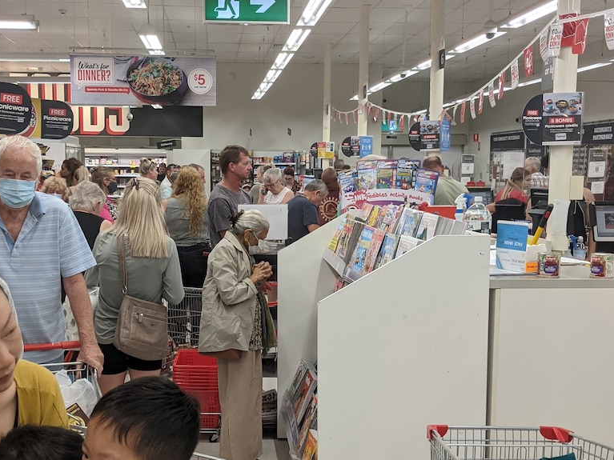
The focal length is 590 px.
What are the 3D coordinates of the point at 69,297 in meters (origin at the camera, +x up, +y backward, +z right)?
(-0.32, -2.78, -1.12)

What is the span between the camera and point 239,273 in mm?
3584

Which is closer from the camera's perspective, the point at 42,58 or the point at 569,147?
the point at 569,147

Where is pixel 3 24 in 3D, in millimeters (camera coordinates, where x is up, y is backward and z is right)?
(3086, -8805, -4551)

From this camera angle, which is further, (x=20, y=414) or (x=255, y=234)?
(x=255, y=234)

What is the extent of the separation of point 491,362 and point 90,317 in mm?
1852

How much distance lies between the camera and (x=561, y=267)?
9.70ft

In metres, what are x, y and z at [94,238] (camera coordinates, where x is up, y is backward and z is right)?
(-0.06, -4.78, -1.72)

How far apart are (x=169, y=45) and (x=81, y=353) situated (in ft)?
51.7

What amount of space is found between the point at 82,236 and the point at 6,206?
37cm

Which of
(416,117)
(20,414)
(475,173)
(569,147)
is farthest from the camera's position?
(475,173)

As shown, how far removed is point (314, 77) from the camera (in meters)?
20.3

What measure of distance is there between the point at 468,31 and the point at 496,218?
9560 mm

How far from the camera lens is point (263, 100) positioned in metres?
20.1

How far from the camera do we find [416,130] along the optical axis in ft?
39.7

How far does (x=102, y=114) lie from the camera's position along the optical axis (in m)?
18.2

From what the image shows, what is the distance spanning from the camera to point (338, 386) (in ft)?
8.71

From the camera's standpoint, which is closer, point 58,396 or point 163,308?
point 58,396

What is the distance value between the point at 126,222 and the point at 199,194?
1.99 metres

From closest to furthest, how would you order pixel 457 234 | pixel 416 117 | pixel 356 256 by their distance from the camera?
pixel 457 234, pixel 356 256, pixel 416 117

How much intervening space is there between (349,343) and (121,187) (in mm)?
15421

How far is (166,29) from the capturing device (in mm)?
14727

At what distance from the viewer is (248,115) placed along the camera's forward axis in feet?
66.0
